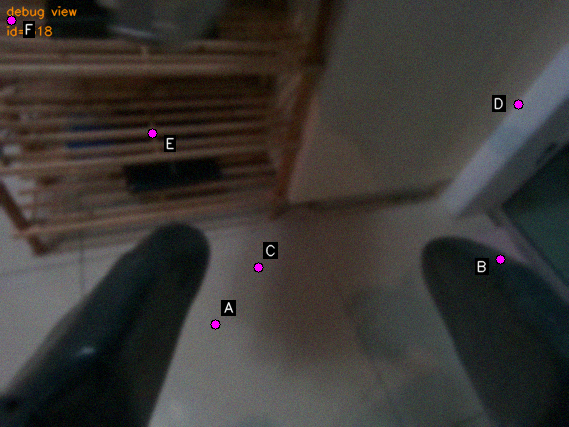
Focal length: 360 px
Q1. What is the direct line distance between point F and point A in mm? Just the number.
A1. 634

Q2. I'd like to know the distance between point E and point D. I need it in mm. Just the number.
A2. 830

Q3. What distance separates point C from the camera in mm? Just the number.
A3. 860

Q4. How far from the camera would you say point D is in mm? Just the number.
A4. 843

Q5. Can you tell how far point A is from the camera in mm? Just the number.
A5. 765

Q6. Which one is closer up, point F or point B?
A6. point B

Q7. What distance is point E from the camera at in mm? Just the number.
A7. 714

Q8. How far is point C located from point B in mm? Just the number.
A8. 801

